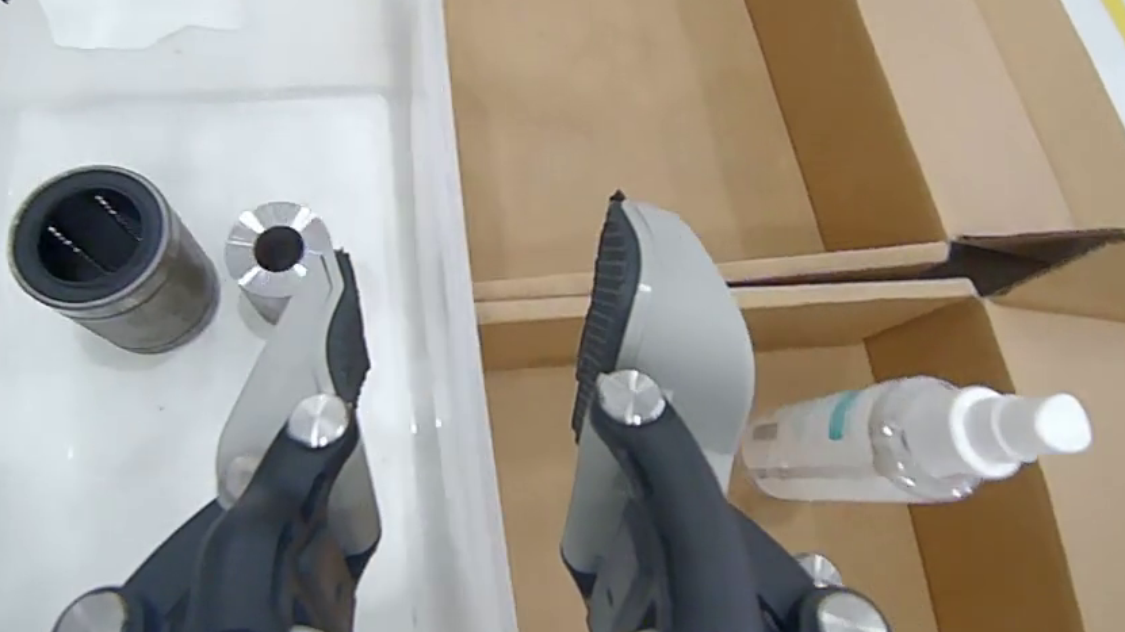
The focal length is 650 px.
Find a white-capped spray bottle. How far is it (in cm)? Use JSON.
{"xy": [922, 437], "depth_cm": 19.2}
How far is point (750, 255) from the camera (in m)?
0.323
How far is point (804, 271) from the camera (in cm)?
25.1
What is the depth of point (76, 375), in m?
0.261
